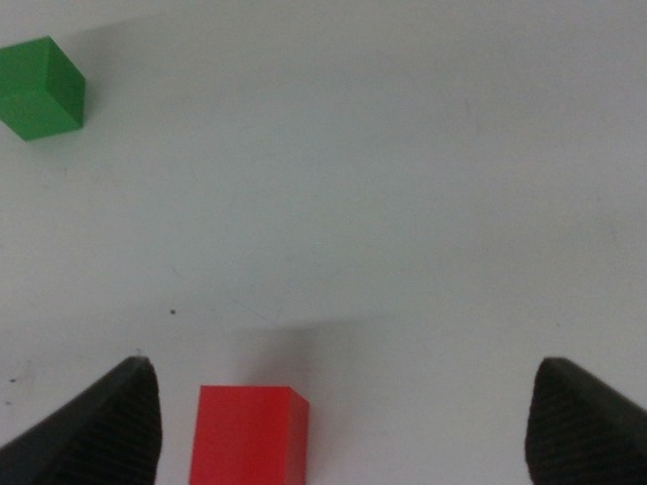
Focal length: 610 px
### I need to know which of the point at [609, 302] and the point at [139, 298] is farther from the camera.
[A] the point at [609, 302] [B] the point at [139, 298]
[B] the point at [139, 298]

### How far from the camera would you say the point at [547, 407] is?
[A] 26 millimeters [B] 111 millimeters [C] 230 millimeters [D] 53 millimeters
[B] 111 millimeters

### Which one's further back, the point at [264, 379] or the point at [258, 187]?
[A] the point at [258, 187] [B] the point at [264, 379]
[A] the point at [258, 187]

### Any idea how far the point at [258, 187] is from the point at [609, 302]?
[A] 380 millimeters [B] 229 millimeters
[B] 229 millimeters

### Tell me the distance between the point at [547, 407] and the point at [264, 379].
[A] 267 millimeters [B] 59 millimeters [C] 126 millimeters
[A] 267 millimeters

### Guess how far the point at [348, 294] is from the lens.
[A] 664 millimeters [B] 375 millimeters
[B] 375 millimeters

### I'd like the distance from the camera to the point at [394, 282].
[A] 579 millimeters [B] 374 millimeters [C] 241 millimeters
[B] 374 millimeters

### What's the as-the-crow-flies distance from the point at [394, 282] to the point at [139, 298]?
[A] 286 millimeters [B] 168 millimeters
[B] 168 millimeters

